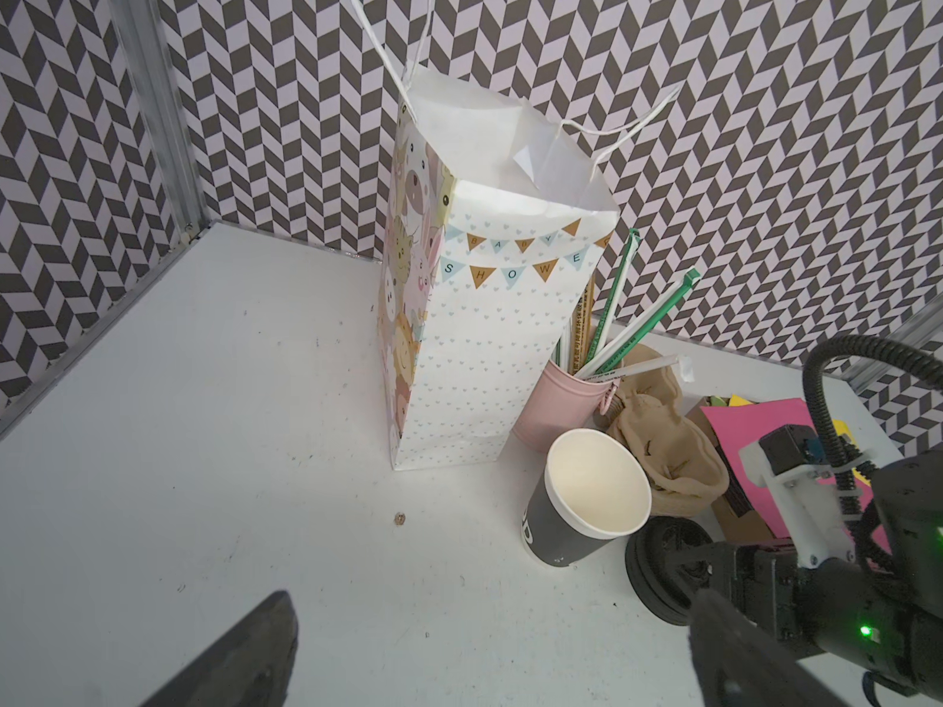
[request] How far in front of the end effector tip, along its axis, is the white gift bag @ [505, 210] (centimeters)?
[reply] 18.1
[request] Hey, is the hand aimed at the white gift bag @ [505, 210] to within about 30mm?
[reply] No
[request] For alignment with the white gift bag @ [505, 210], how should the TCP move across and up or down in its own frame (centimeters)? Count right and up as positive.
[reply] [1.7, 7.1]
